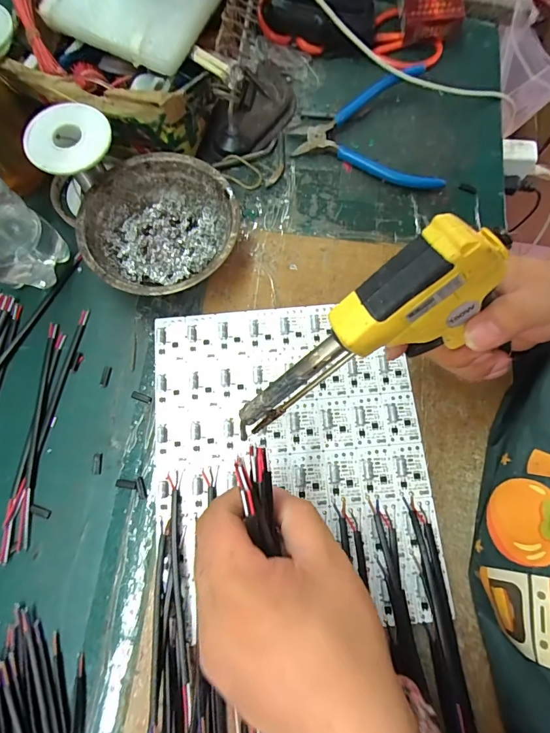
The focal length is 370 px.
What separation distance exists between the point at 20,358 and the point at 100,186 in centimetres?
15.8

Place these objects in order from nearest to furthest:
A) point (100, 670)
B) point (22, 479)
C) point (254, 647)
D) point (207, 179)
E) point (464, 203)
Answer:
point (254, 647)
point (100, 670)
point (22, 479)
point (207, 179)
point (464, 203)

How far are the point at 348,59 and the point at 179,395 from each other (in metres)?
0.39

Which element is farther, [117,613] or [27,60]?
[27,60]

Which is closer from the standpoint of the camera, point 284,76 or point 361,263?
point 361,263

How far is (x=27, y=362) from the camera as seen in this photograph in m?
0.31

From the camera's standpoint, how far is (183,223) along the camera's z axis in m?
0.33

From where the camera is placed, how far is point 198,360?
30.6 centimetres

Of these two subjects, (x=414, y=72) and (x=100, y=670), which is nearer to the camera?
(x=100, y=670)

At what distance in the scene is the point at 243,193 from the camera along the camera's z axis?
35.1 centimetres

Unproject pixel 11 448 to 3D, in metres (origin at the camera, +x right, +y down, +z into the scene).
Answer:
(-0.205, 0.064, 0.290)

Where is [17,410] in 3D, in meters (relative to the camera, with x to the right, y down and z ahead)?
(-0.206, 0.035, 0.299)

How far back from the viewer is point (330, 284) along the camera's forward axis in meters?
0.33

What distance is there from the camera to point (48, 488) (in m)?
0.28

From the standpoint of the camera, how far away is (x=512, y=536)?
0.778 feet

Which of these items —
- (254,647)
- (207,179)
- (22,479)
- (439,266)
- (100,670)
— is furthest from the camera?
(207,179)

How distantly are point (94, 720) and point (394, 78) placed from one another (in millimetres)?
572

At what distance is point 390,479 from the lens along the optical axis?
0.925 feet

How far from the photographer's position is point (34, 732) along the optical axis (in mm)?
240

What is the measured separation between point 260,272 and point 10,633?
12.68 inches

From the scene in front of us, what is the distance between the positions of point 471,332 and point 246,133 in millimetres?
282

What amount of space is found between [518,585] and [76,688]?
29.1 centimetres

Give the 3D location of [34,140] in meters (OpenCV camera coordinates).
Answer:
(-0.184, -0.173, 0.286)
